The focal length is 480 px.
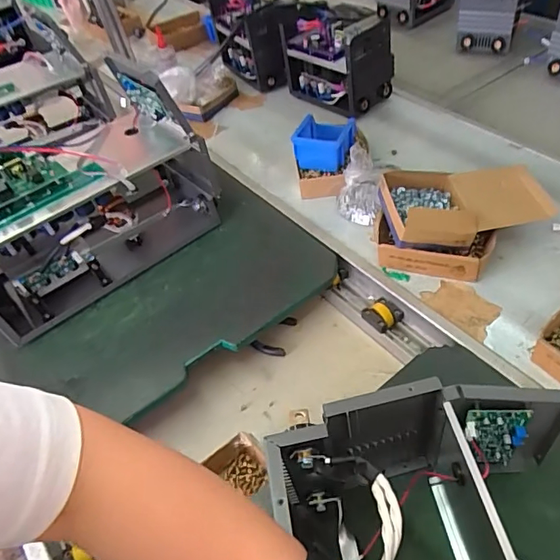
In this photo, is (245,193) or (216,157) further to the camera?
(216,157)

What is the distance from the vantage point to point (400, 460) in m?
0.61

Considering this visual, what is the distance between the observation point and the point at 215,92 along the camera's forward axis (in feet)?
4.30

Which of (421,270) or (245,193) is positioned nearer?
(421,270)

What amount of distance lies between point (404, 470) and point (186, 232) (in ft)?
2.11

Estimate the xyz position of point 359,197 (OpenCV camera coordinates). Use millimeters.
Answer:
(163, -165, 971)

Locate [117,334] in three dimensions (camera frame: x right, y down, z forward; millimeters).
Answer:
(-272, 94, 853)

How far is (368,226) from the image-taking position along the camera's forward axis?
960 mm

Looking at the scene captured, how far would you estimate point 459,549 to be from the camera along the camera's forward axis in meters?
0.54

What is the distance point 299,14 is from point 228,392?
3.095 feet

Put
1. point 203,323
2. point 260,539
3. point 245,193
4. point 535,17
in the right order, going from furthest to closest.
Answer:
1. point 535,17
2. point 245,193
3. point 203,323
4. point 260,539

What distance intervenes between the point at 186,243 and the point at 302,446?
25.63 inches

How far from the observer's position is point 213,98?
1.31m

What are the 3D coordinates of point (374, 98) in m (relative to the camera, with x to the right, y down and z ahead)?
(0.243, -0.460, 1.227)

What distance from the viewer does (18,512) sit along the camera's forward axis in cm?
26.5

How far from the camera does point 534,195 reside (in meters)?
0.83

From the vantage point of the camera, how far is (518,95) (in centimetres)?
124.7

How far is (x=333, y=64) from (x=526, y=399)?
3.214 feet

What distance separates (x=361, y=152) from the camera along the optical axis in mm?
934

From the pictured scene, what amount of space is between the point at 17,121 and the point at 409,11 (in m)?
1.16

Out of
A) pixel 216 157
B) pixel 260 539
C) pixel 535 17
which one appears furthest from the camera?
pixel 535 17

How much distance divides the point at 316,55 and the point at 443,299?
0.73 metres

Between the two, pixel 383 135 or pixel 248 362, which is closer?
pixel 248 362
